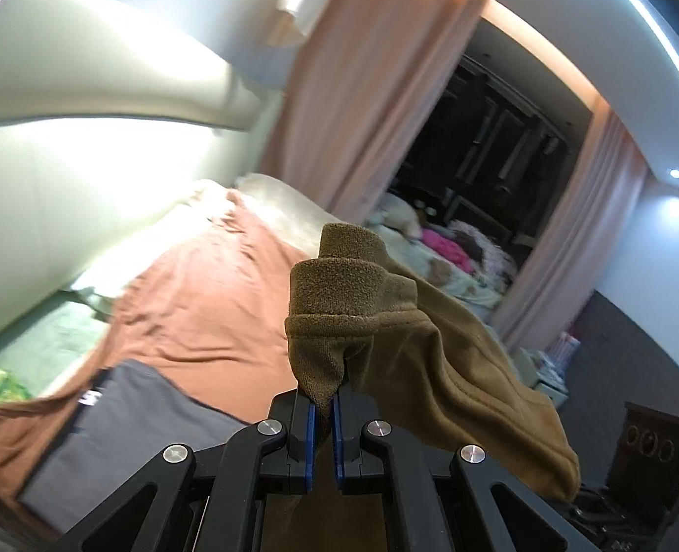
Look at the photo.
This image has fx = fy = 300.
Give a pixel on the grey cloth, and its distance along the optical axis in centimetres.
=> (131, 424), 33 cm
Where in the image can you see an orange-sheeted bed?
=> (201, 291)
Where in the image do you see any curtains, and how far from the camera (in centimetres)?
=> (333, 109), 144 cm
